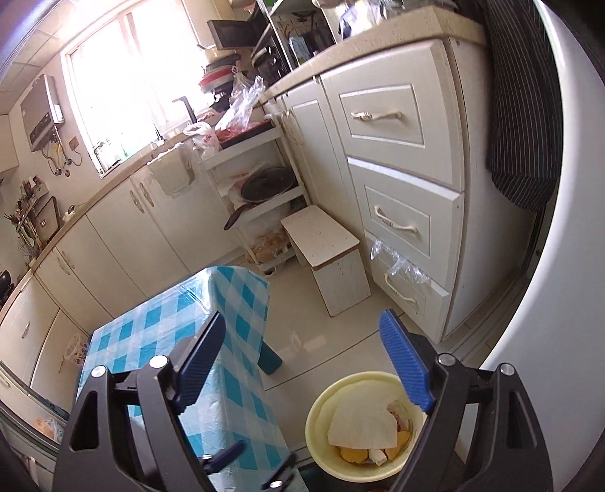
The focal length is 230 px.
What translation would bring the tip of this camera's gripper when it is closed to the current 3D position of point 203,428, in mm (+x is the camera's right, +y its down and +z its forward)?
(-133, 195, 92)

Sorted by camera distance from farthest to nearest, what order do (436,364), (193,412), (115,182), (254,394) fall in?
1. (115,182)
2. (254,394)
3. (193,412)
4. (436,364)

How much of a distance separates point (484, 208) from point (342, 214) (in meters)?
0.525

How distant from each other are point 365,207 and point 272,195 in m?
0.524

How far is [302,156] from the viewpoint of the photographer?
858mm

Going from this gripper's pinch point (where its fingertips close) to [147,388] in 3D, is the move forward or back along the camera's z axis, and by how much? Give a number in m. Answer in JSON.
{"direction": "back", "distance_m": 0.074}

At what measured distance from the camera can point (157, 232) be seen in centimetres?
106.6

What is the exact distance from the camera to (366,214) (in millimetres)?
606

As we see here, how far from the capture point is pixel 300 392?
641 millimetres

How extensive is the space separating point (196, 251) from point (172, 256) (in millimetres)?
142

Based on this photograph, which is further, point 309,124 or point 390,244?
point 309,124

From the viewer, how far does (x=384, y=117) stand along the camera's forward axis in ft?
1.031

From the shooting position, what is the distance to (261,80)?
0.757m

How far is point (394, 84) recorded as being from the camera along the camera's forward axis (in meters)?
0.259

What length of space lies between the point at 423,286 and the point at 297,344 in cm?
49.6

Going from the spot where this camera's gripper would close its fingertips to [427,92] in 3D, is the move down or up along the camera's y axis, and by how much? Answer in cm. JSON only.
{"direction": "up", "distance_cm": 24.8}

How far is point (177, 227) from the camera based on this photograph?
43.20 inches

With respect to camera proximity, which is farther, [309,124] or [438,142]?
[309,124]

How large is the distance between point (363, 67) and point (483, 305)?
0.797m

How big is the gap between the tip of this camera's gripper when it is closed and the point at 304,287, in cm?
87.7

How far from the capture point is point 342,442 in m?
0.369

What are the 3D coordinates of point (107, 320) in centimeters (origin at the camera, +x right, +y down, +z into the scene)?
(-137.5, 47.2, 115.8)

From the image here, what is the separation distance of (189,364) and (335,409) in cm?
43.3

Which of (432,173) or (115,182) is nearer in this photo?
(432,173)

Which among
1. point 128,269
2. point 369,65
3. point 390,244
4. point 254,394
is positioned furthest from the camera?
point 128,269

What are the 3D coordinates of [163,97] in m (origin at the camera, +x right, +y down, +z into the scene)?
(-1.007, -1.131, 1.175)

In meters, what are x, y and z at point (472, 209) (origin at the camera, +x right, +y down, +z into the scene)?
(0.268, -0.070, 0.292)
